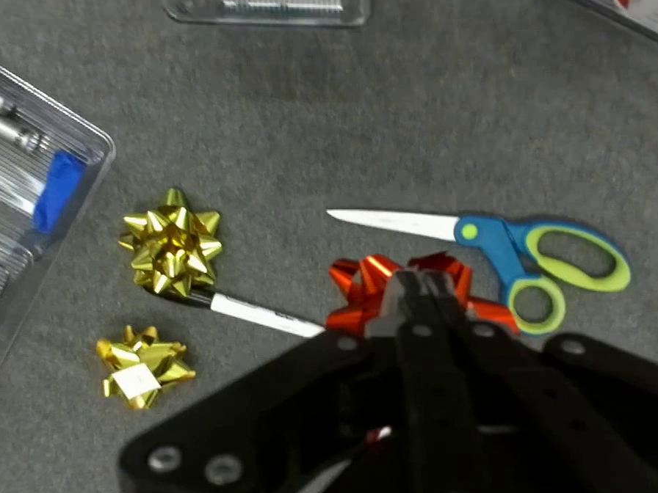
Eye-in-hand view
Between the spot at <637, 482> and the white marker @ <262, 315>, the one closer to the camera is the spot at <637, 482>.
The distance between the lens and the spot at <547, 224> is 0.352 m.
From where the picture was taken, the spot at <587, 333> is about 0.387 m away.
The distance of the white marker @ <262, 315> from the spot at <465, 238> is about 0.151 m.
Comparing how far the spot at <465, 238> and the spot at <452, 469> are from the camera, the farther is the spot at <465, 238>.
